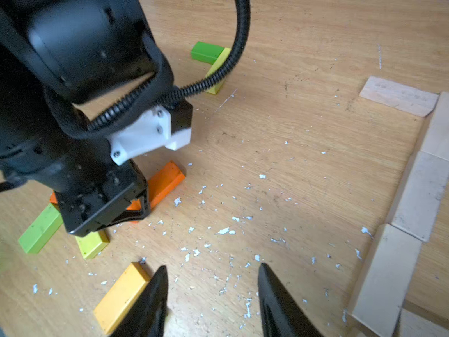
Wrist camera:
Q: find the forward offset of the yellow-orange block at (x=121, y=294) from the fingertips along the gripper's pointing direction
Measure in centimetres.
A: approx. 6.4 cm
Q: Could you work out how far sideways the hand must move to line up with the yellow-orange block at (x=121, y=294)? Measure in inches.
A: left by 3.8 in
